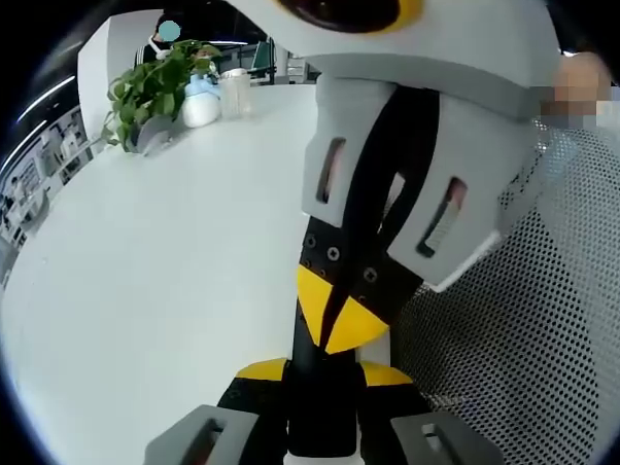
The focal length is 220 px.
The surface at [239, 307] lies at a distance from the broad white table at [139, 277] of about 108 millimeters.
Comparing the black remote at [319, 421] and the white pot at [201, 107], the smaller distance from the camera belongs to the black remote.
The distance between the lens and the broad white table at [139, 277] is 150 millimeters.
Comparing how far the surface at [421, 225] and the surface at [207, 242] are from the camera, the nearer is the surface at [421, 225].
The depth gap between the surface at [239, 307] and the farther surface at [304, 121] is 298 millimeters.
